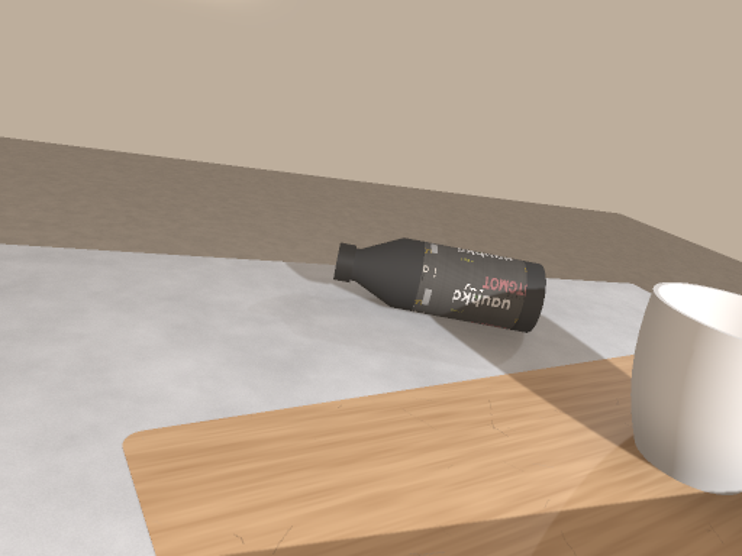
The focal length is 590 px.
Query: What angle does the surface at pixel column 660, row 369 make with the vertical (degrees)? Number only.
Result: 7
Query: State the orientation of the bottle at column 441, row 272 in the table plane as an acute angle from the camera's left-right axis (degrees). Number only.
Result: 1
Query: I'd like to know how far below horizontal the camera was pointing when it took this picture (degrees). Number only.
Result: 19
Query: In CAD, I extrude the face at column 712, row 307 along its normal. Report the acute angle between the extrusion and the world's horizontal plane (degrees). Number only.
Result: 2
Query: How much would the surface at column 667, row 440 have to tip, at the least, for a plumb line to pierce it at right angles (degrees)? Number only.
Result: 71
